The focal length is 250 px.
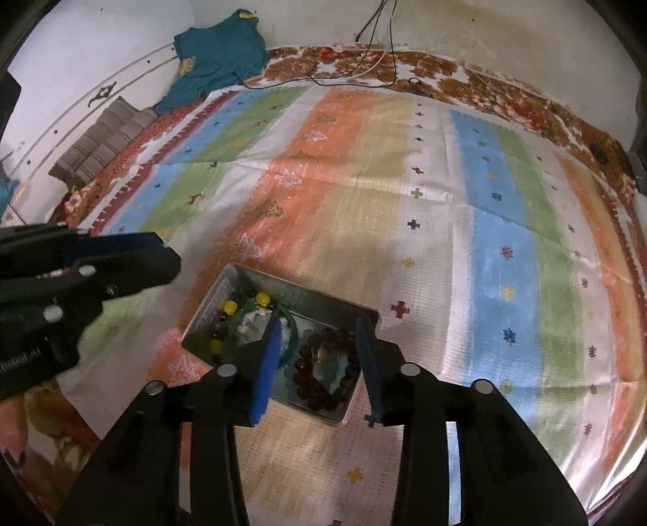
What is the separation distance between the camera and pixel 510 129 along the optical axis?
1.476 feet

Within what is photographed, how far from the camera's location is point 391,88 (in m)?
0.55

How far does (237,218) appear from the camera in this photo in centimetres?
31.8

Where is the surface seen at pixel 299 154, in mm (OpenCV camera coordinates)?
(-39, -185, 391)

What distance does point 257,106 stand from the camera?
1.702 ft

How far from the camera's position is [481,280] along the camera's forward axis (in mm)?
252

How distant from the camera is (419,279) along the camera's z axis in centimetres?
26.0

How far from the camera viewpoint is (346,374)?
20.9 cm

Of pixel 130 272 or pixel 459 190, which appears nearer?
pixel 130 272

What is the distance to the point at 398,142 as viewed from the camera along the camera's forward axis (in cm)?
39.5

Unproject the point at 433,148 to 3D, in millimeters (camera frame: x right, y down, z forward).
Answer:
(199, -208, 383)

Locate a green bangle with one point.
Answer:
(291, 323)

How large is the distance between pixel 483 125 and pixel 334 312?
593 millimetres

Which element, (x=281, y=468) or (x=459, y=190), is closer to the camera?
(x=281, y=468)

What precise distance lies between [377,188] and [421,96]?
0.43m

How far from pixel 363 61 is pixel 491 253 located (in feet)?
2.54

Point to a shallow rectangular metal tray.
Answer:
(366, 314)

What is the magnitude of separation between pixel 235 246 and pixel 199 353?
0.14m

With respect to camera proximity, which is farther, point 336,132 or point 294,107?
point 294,107
